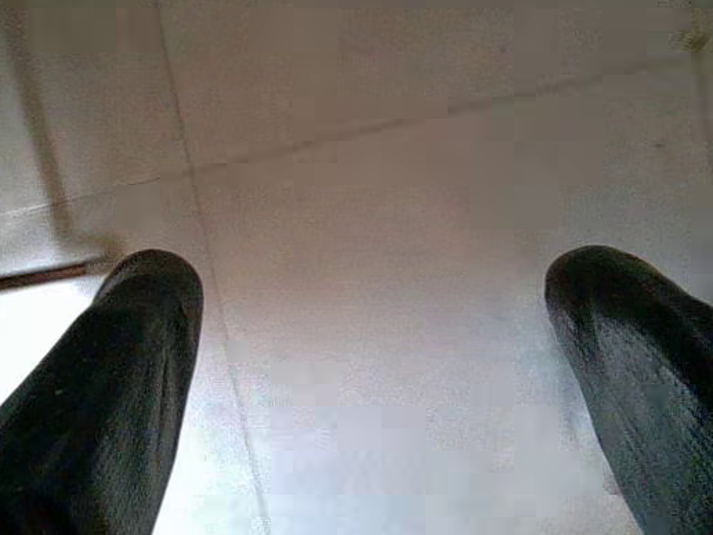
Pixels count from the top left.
What's the depth of the surface at (180, 71) in this frame?

~68.2 cm

What's the depth of the surface at (115, 390) in this frame?

~6.4 cm

What's the depth of the surface at (455, 492) in this frame?

~69.4 cm

What's the depth of the surface at (49, 234) in this frame?

~75.1 cm

What's the depth of the surface at (362, 513) in this frame?

~72.0 cm

